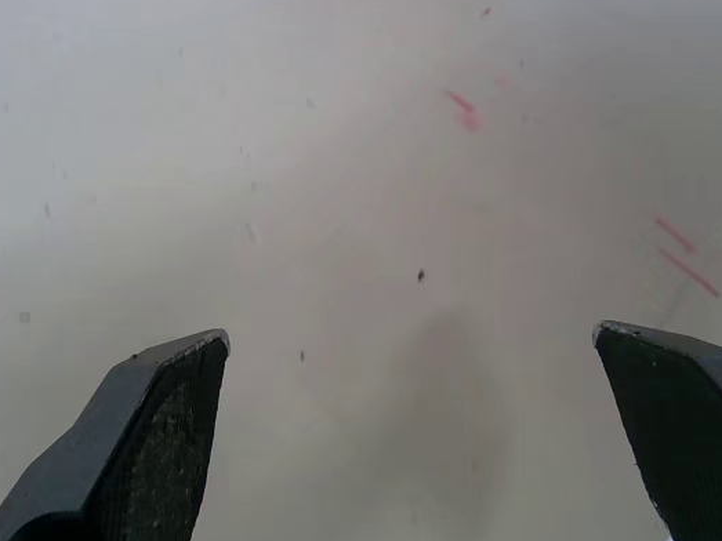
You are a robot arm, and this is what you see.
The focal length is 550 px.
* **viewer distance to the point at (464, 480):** 117 millimetres.
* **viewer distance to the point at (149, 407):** 67 millimetres.
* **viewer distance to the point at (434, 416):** 125 millimetres.
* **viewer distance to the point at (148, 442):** 66 millimetres.
